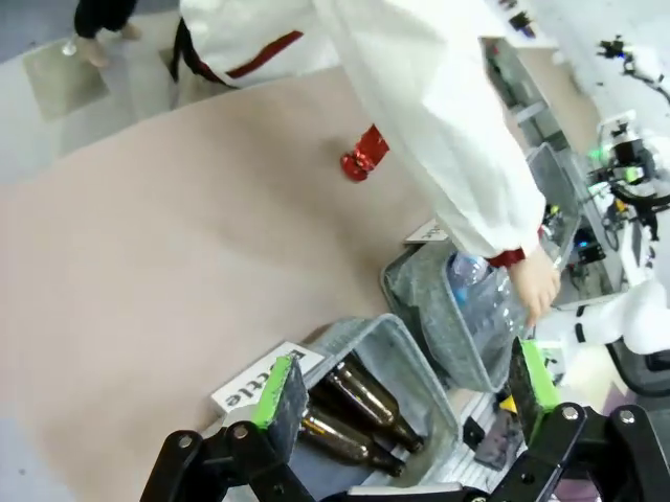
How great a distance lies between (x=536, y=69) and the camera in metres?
1.51

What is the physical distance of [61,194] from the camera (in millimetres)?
339

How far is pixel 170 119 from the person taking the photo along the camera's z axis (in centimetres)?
43.1

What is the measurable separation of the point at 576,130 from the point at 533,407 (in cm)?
200.1

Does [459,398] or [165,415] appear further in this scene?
[459,398]

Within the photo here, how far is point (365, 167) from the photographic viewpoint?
53.0 cm

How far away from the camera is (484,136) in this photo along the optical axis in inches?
12.18

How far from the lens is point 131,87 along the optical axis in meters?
1.24

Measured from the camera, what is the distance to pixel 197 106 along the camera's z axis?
45.5cm

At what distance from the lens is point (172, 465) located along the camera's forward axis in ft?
0.27

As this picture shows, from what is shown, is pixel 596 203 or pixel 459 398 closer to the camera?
pixel 459 398

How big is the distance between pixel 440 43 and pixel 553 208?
2.300 ft

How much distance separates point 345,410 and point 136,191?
35.2 centimetres

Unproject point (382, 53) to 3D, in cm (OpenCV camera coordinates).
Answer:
(4.1, -17.4, 29.3)

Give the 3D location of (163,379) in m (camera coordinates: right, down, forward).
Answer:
(-0.180, 0.129, 0.357)

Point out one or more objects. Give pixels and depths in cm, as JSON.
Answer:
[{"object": "Bottle basket", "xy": [419, 361], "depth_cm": 45.3}, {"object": "red can", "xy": [363, 156], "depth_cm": 51.9}]

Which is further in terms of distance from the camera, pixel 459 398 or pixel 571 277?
pixel 571 277

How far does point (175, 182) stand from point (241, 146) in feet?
0.34
